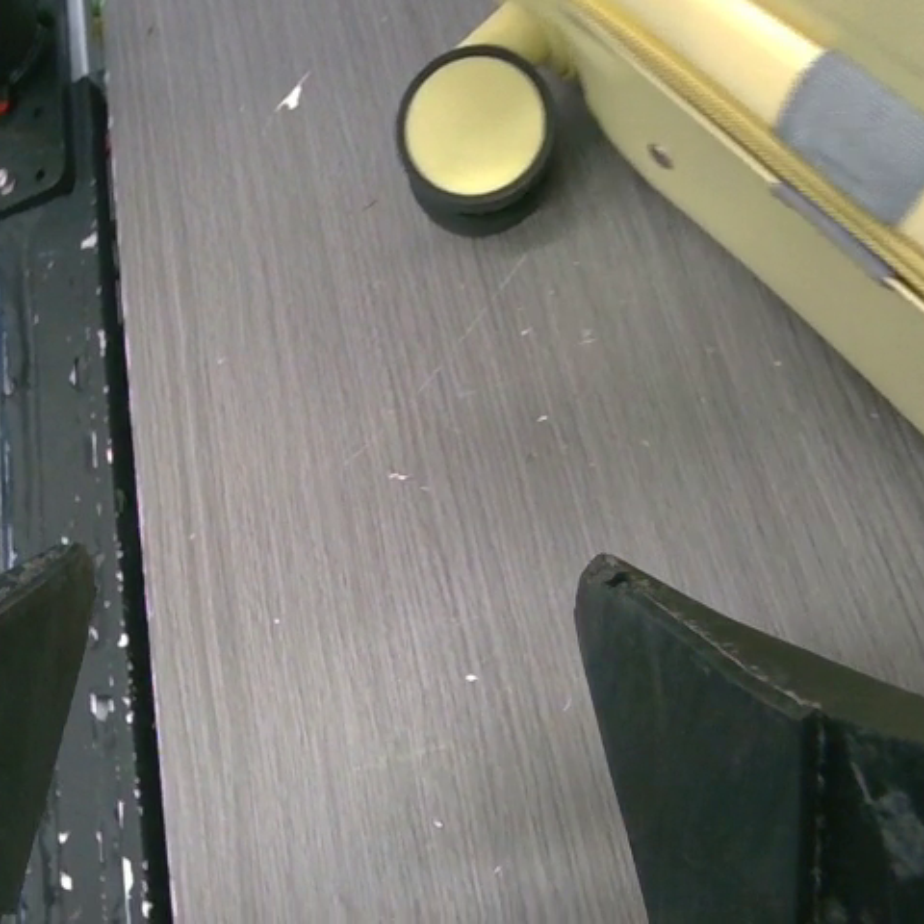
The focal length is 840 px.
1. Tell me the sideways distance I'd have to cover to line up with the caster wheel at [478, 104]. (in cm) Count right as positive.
4.8
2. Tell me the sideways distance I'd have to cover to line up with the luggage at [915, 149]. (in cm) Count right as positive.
10.3
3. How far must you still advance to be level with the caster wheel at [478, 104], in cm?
18.8
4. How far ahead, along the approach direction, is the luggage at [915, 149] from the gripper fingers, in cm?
5.4
